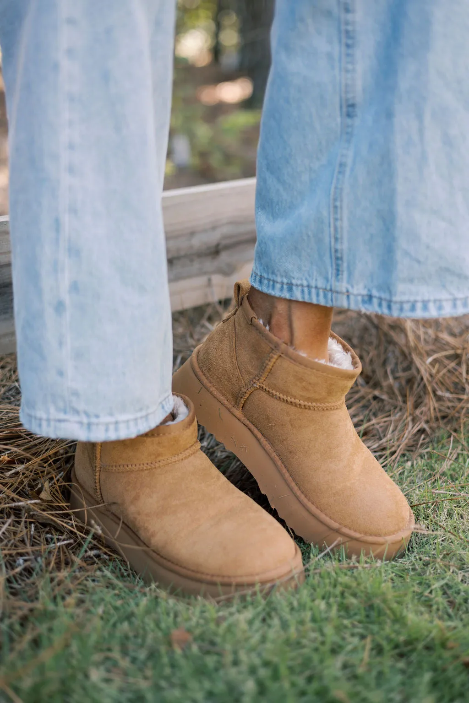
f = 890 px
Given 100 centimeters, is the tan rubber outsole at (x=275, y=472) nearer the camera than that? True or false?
true

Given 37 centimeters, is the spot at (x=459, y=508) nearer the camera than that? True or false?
false

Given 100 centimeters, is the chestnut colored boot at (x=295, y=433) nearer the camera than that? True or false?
true

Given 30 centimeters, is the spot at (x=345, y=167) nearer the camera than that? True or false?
false

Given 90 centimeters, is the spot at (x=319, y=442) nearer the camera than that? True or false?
true

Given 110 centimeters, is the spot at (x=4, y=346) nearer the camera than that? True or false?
true

